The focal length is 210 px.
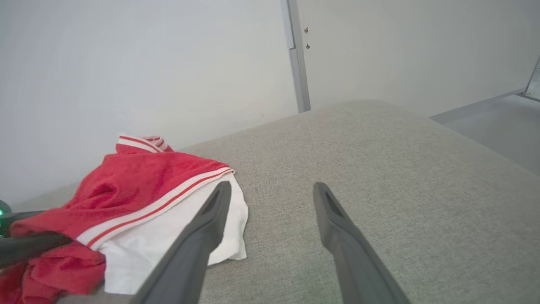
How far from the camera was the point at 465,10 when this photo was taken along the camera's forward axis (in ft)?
1.867

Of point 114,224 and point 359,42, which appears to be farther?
point 359,42

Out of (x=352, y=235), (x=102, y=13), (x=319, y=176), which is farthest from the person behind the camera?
(x=102, y=13)

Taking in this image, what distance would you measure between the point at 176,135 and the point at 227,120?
13.5cm

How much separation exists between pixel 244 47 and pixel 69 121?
0.442 meters

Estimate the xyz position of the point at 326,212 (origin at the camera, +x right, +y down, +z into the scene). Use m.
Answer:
(0.024, 0.025, 0.085)

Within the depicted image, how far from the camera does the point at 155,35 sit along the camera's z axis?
16.92 inches

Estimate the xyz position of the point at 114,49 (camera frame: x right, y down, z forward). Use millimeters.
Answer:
(-323, -212, 424)

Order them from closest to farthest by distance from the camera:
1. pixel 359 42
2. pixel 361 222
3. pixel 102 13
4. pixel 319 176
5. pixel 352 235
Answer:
1. pixel 352 235
2. pixel 361 222
3. pixel 319 176
4. pixel 102 13
5. pixel 359 42

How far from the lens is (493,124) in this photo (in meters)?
0.755

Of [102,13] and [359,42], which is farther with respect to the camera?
[359,42]

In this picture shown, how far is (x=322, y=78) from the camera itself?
0.584 meters

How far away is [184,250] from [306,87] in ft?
1.869

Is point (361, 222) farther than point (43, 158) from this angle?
No

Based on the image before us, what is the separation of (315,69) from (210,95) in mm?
291

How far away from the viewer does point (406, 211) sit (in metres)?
0.181

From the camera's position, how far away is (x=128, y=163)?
8.94 inches

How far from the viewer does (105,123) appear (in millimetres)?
486

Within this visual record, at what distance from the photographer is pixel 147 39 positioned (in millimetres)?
430

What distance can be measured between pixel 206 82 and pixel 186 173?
0.314 meters

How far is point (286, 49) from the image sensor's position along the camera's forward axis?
0.500 meters

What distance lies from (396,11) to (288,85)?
0.354 metres

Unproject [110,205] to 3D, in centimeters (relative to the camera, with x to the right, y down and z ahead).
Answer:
(-15.2, 5.3, 19.7)
